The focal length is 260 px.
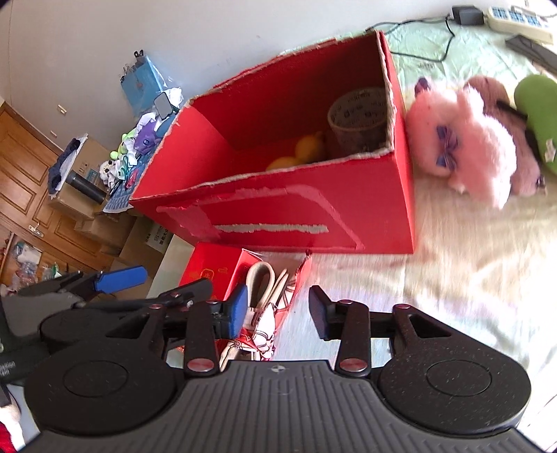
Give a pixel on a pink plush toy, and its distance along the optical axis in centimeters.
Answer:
[463, 146], 14.9 centimeters

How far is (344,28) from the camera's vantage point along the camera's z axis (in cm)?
49.7

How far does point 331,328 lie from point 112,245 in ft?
4.66

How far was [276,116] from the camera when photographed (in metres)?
0.35

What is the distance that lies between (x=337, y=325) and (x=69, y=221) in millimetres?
2631

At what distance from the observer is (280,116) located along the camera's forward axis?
1.136 feet

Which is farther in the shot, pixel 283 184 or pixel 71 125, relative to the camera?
pixel 71 125

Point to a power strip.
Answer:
(518, 17)

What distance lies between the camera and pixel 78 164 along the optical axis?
94.0cm

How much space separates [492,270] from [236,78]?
14.09 inches

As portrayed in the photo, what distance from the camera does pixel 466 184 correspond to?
0.17 metres

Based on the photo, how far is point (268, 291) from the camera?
231 millimetres

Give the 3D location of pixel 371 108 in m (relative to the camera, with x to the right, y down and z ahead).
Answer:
(0.115, -0.146, 0.288)

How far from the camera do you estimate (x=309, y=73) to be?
27.2 centimetres

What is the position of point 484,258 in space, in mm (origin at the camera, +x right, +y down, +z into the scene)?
(178, 28, 174)

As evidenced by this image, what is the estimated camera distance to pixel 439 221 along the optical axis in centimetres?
21.2

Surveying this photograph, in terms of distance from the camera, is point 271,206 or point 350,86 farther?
point 350,86

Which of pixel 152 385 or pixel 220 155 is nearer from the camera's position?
pixel 152 385

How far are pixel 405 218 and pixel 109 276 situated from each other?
0.24m

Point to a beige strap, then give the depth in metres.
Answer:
(268, 324), 0.215 metres
